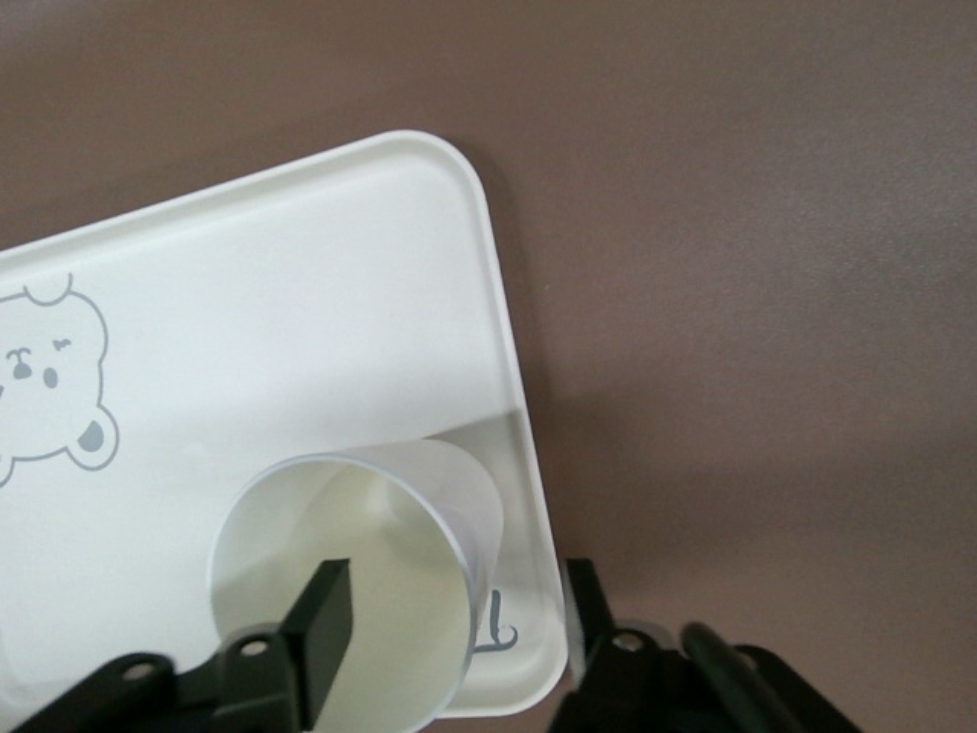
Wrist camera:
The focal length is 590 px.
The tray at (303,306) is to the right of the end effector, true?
nope

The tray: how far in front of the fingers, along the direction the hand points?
9 cm

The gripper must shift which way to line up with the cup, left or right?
left

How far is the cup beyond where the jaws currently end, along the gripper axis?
6 cm

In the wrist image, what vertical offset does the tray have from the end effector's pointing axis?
8 cm up

